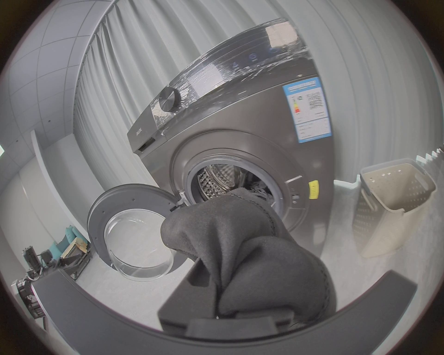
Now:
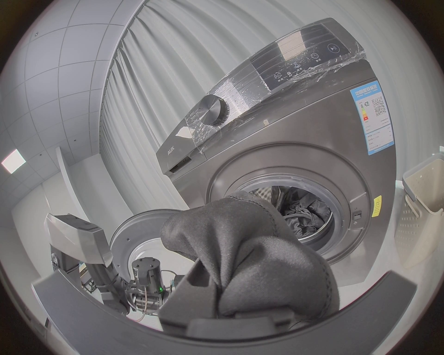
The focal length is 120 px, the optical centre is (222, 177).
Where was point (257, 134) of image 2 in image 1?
[204, 121]
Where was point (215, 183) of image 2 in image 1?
[175, 161]
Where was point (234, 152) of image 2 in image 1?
[187, 135]
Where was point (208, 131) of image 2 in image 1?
[166, 117]
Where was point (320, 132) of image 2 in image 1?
[254, 121]
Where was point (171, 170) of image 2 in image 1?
[139, 149]
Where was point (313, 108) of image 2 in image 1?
[248, 101]
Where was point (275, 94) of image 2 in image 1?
[217, 89]
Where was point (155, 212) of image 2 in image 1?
[125, 187]
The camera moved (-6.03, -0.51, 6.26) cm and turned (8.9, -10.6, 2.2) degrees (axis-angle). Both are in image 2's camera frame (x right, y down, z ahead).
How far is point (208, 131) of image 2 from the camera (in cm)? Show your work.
Same point in image 1: (166, 117)
Lens distortion: too large to triangulate
Estimated depth ≈ 24.5 cm
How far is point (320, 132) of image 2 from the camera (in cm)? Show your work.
Same point in image 1: (254, 121)
Lens distortion: too large to triangulate
Estimated depth ≈ 15.5 cm
